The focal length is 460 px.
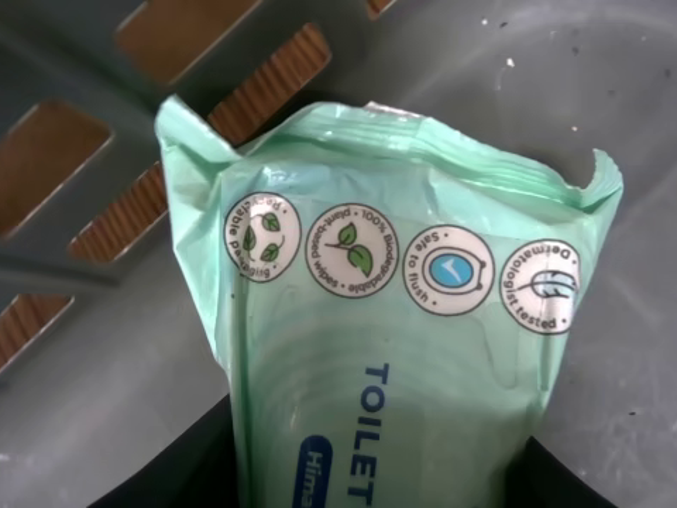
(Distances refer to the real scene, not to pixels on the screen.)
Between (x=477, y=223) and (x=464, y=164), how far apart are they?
0.035ft

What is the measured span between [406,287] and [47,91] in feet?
0.183

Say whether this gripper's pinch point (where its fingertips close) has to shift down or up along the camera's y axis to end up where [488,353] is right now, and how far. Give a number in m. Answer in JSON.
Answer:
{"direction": "up", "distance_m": 0.018}

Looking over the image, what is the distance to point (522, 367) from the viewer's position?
72 mm

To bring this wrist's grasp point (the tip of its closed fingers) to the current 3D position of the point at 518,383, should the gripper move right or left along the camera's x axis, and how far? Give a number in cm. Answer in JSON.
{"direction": "right", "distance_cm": 2.5}

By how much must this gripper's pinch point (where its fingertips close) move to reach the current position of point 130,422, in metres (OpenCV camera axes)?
(-0.052, 0.005, 0.013)

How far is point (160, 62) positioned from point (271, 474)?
6.3 cm

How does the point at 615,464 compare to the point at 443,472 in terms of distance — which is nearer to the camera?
the point at 443,472

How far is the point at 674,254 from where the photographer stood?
0.303 feet

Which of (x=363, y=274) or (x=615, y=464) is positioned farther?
(x=615, y=464)

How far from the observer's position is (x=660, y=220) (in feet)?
0.307

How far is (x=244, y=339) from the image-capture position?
0.231 feet

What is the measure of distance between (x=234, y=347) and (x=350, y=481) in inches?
1.04

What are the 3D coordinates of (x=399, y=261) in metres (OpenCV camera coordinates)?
(0.010, 0.001, 0.071)

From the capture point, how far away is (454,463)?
0.070 m

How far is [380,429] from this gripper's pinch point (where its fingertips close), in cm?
2.7

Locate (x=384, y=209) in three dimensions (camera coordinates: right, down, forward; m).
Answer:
(0.007, -0.007, 0.071)

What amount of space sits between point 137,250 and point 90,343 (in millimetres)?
28

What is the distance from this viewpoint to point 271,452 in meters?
0.070

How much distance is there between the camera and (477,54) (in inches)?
4.00

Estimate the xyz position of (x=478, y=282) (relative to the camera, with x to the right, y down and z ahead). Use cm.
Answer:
(2.2, 0.5, 7.2)

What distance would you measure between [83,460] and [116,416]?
0.013 m

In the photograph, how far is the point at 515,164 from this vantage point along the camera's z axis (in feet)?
0.253

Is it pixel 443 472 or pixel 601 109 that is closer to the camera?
pixel 443 472

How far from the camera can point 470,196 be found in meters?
0.073
